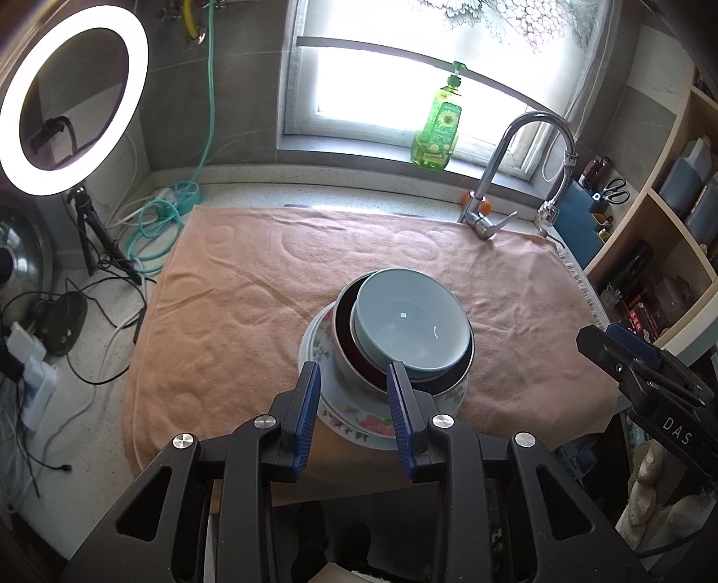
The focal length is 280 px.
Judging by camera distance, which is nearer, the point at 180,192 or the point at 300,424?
the point at 300,424

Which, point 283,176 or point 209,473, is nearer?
point 209,473

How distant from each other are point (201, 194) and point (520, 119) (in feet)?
2.314

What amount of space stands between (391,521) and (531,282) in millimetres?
1047

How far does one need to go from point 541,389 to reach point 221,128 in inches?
31.93

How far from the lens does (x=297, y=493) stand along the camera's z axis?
0.865 feet

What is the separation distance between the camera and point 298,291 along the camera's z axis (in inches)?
14.91

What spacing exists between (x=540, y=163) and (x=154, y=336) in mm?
1074

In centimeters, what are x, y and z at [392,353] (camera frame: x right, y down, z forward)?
(3.0, 4.3, 20.9)

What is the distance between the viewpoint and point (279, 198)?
1.886 ft

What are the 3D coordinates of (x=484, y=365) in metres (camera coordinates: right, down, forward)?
(0.185, 0.095, 0.351)

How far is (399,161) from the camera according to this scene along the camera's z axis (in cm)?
60.5

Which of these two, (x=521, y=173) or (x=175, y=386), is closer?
(x=175, y=386)

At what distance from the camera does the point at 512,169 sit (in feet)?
2.382

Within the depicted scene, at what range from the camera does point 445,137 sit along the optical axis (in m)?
0.529

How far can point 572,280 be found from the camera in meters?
0.529

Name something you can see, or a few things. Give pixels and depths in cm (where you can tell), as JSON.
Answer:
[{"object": "dark red bowl", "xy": [343, 314], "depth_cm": 24.8}, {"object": "ring light", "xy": [67, 99]}, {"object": "peach towel", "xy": [251, 305], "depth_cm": 35.6}, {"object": "floral plate", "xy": [359, 426], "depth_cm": 23.3}, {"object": "pale blue bowl", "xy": [409, 323], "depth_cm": 25.4}, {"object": "green soap bottle", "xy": [438, 130], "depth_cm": 51.5}]

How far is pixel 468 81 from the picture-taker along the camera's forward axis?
1.792ft
